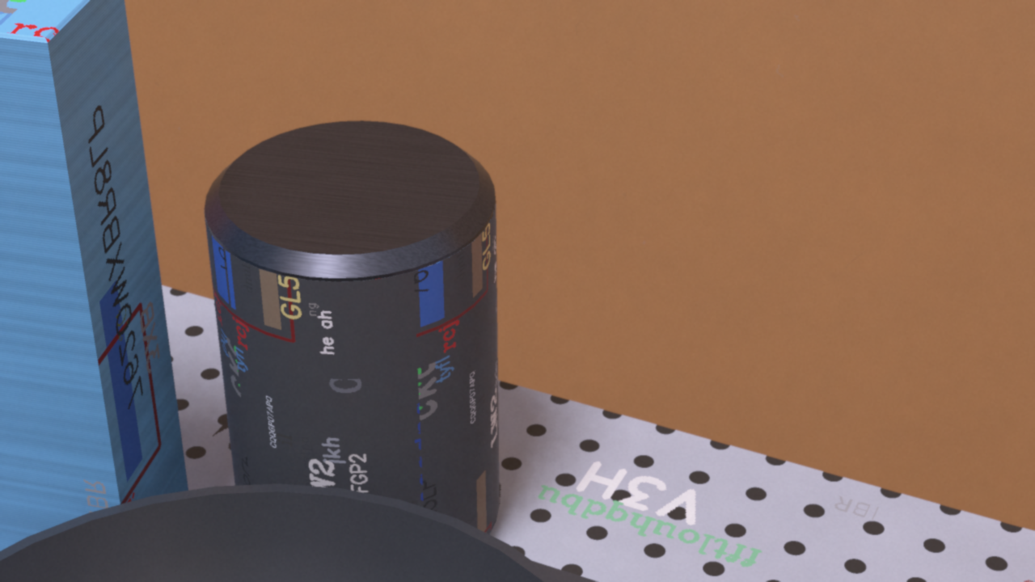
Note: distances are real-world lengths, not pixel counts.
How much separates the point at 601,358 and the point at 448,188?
383 mm

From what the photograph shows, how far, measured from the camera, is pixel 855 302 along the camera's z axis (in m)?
0.78

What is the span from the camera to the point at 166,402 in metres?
0.49

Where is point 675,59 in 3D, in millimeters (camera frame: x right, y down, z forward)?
(63, -92, 760)

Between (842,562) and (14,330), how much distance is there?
0.764 feet

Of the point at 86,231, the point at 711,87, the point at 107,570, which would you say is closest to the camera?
the point at 86,231

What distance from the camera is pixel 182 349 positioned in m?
0.61

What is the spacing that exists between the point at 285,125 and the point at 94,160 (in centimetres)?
43.9

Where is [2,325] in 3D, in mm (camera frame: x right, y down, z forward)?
(-121, 8, 448)

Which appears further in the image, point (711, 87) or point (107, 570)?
point (711, 87)

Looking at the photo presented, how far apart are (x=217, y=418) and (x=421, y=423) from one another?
0.387 ft

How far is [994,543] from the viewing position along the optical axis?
53.5 centimetres

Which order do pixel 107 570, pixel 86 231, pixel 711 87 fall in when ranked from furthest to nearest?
1. pixel 711 87
2. pixel 107 570
3. pixel 86 231

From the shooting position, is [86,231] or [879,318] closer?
[86,231]

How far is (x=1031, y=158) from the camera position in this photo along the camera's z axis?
715 millimetres

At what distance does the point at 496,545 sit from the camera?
1.495 ft

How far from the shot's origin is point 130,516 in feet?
1.53

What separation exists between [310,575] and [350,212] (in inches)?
3.57

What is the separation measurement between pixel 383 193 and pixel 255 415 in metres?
0.07

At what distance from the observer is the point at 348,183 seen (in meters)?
0.48

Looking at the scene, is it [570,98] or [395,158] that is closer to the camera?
[395,158]

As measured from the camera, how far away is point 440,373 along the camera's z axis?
1.582 feet

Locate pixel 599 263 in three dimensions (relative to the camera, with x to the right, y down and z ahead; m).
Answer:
(0.036, -0.012, 0.830)
